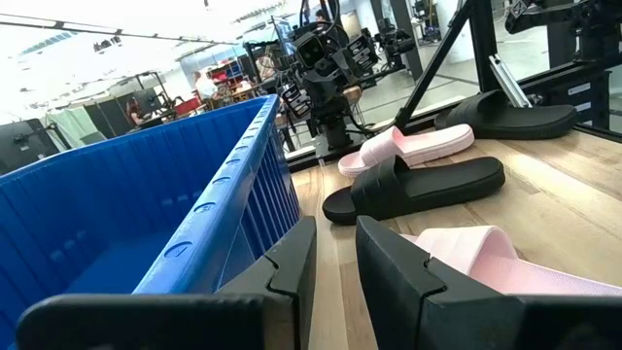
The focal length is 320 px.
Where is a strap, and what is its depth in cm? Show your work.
Pixel: (379, 149)
Edges: (359, 153), (396, 141)
Apparent span = √((396 − 359)² + (153 − 141)²) = 39 px
True span ≈ 7.2 cm
Distance = focal length × true span / apparent span = 320 × 7.2 / 39 = 59.1 cm
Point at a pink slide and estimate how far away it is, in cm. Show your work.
Pixel: (420, 149)
Edges: (343, 156), (473, 134)
Apparent span = √((473 − 343)² + (156 − 134)²) = 132 px
True span ≈ 24.3 cm
Distance = focal length × true span / apparent span = 320 × 24.3 / 132 = 58.9 cm
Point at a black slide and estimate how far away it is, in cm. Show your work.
Pixel: (394, 191)
Edges: (324, 202), (502, 164)
Apparent span = √((502 − 324)² + (202 − 164)²) = 182 px
True span ≈ 25.5 cm
Distance = focal length × true span / apparent span = 320 × 25.5 / 182 = 44.8 cm
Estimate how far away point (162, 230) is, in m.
0.620
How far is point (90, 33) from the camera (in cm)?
512.5
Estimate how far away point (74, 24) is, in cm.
491.4
